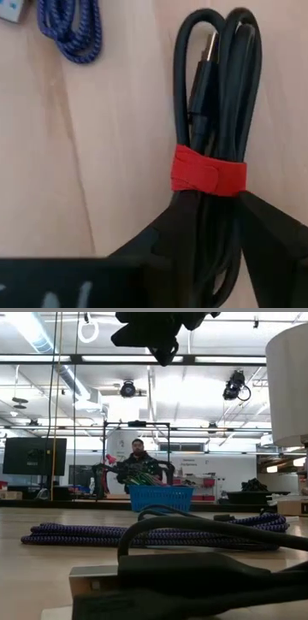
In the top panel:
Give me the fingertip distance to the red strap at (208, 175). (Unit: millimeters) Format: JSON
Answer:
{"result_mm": 13}
